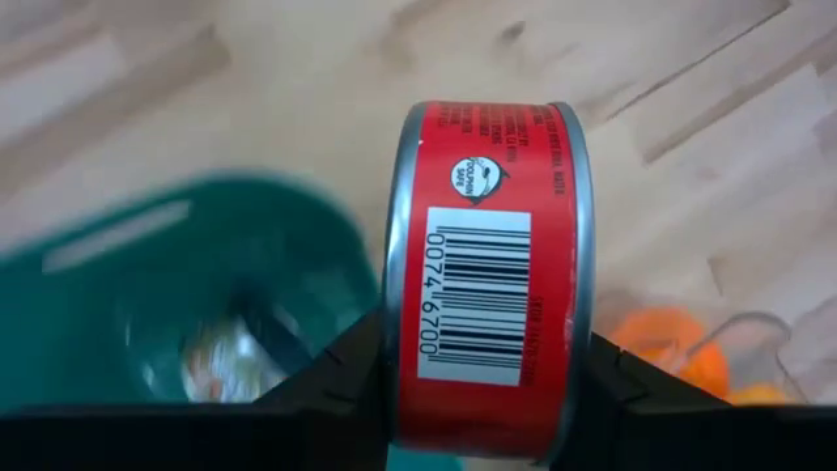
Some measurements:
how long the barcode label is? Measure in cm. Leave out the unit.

2.8

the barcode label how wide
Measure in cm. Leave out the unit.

1.6

